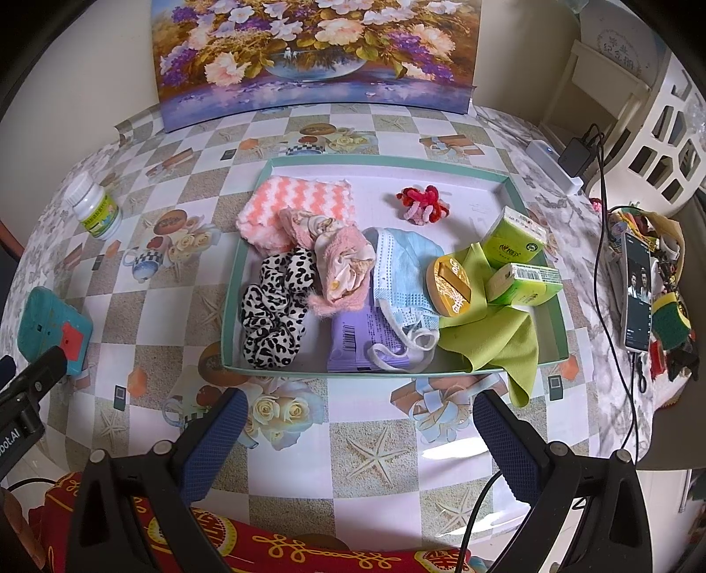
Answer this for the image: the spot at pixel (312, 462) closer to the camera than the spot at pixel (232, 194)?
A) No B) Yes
B) Yes
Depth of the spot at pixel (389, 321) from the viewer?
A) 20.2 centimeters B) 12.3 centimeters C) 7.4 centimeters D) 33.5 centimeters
A) 20.2 centimeters
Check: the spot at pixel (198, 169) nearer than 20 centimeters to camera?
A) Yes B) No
B) No
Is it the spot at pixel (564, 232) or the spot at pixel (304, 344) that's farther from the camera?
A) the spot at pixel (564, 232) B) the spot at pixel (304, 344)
A) the spot at pixel (564, 232)
